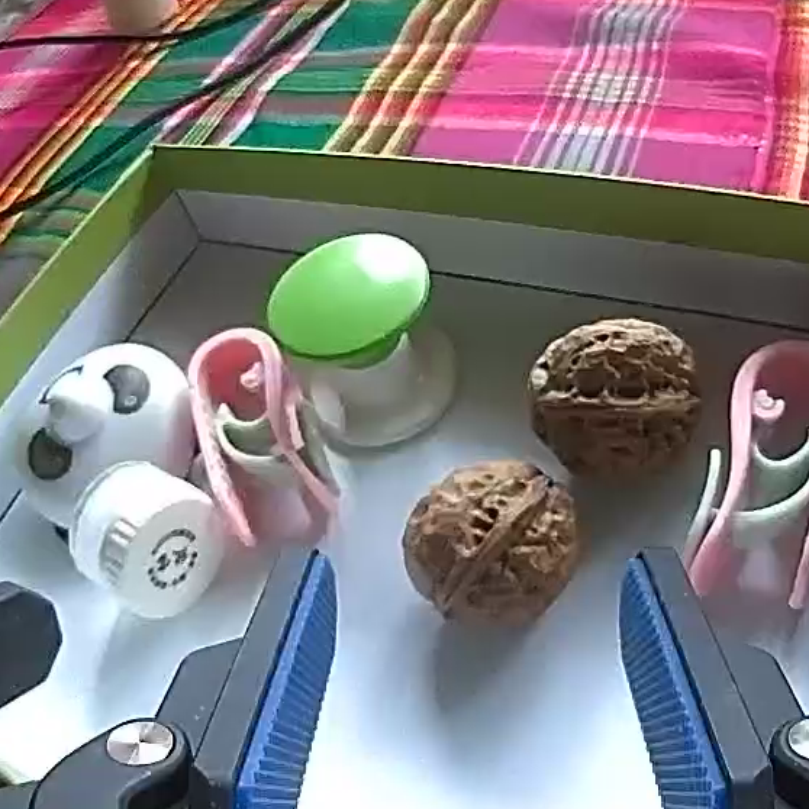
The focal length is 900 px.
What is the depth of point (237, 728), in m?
0.08
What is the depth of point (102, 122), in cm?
31.4
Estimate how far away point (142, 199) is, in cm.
22.2
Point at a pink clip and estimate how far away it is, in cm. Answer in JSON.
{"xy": [238, 379], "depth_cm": 18.8}
